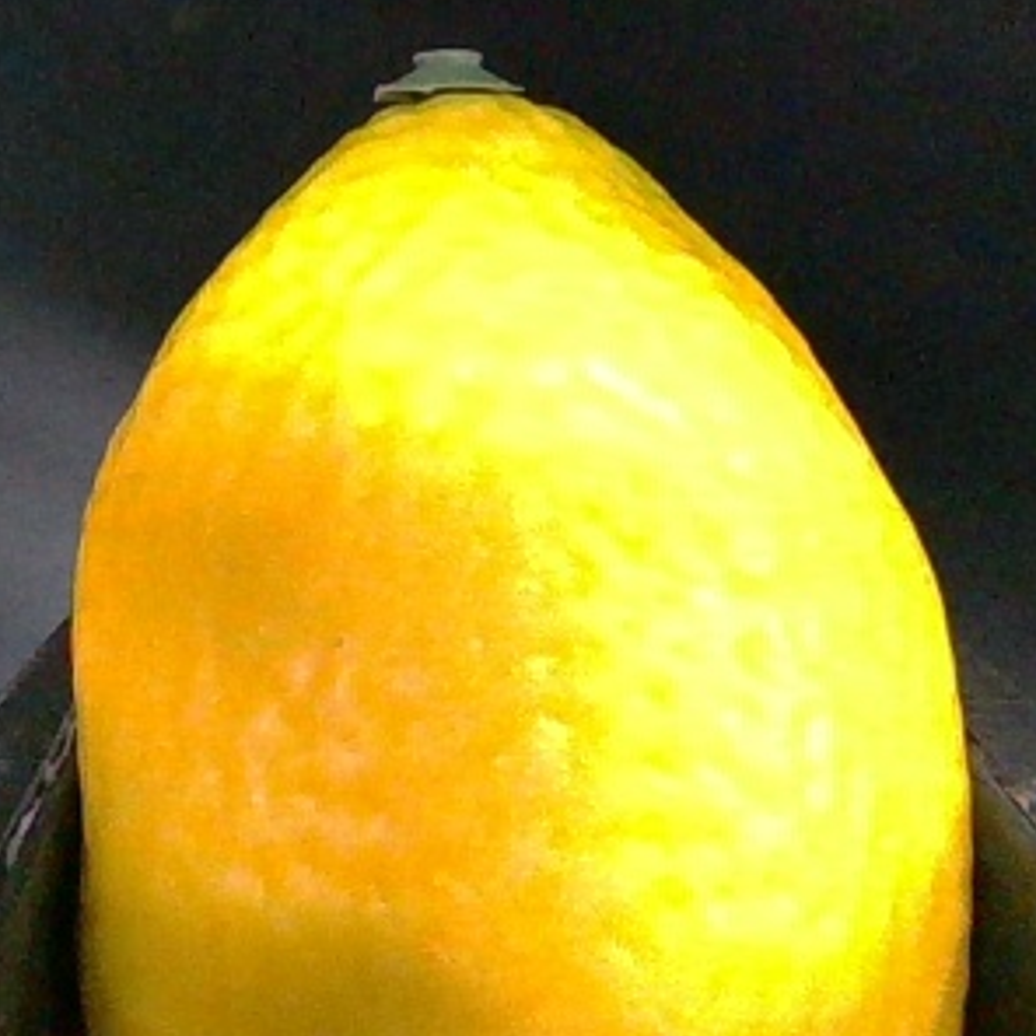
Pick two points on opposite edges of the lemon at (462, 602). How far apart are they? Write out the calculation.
Real size ≈ 4.8 cm
Endpoints: (75, 602), (943, 602)
Size in pixels = 943 - 75 = 868 px
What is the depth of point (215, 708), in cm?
6.8
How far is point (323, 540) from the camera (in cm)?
6.8
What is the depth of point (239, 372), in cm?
7.3
